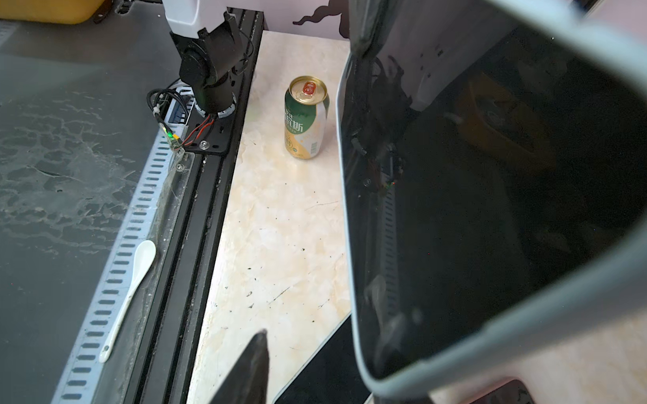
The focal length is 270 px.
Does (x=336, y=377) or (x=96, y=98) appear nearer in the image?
(x=336, y=377)

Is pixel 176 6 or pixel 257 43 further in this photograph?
pixel 257 43

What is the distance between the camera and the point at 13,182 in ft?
1.19

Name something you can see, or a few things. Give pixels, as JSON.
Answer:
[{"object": "dark screen", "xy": [483, 193]}, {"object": "pale blue phone case", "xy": [524, 337]}]

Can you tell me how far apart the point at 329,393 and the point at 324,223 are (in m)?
0.20

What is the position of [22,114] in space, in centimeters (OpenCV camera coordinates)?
(-48.6, -13.2, 41.0)

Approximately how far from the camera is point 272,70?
0.54 meters

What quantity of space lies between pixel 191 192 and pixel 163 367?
0.698 feet

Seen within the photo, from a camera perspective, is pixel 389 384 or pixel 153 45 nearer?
pixel 389 384

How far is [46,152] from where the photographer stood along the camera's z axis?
1.272ft

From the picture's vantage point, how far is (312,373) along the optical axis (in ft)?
1.02

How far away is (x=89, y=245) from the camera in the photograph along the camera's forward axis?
340mm

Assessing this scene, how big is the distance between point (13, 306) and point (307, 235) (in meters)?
0.35

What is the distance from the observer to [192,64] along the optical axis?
1.135 ft

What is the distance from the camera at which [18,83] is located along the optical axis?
0.44 meters

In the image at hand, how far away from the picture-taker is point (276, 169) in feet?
1.43

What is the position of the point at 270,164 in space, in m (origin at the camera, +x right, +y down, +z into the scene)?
(-0.089, -0.060, 0.438)

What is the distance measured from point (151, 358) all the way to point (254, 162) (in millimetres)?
278
